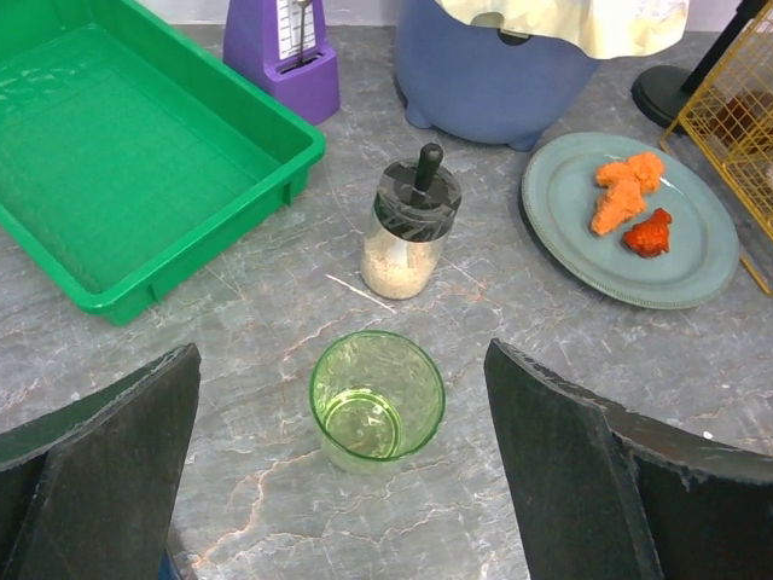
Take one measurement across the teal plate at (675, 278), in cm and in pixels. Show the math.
Real span ~ 21.7 cm
Opposite edges: (533, 156), (725, 284)
Span in pixels = sqrt((725 - 533)**2 + (284 - 156)**2) = 231 px
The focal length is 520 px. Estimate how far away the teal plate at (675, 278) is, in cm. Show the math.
Depth = focal length * real span / span in pixels = 520 * 21.7 / 231 = 48.8 cm
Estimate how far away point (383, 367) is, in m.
0.364
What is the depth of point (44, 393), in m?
0.382
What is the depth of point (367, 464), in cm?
31.3
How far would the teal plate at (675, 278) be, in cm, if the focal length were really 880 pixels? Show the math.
Depth = focal length * real span / span in pixels = 880 * 21.7 / 231 = 82.7 cm
